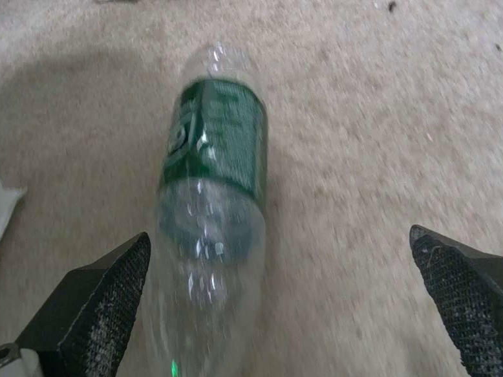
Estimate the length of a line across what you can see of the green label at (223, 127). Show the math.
True size ~ 4.9 cm
Edge pixels: (214, 179), (233, 81)
Size in the image = sqrt((233 - 214)**2 + (179 - 81)**2) = 100 px
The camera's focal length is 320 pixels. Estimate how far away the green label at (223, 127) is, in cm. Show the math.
Distance = focal length * true size / size in the image = 320 * 4.9 / 100 = 15.7 cm
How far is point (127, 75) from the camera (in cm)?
28.9
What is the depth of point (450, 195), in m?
0.213
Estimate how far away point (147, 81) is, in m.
0.283
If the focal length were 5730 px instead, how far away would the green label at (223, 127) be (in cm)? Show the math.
Distance = focal length * true size / size in the image = 5730 * 4.9 / 100 = 280.8 cm
